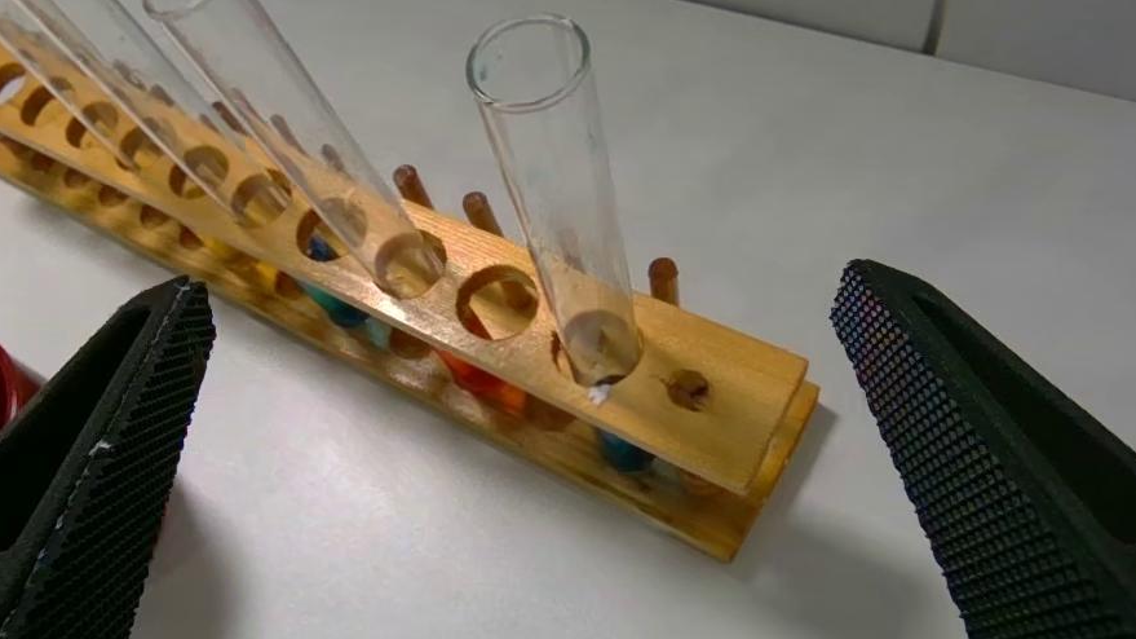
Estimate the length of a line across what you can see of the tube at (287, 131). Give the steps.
Real size ≈ 1.6 cm
Opposite edges: (266, 148), (327, 101)
Apparent size = sqrt((327 - 266)^2 + (148 - 101)^2) = 77 px
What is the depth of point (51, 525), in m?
0.081
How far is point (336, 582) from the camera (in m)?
0.289
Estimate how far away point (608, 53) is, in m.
0.375
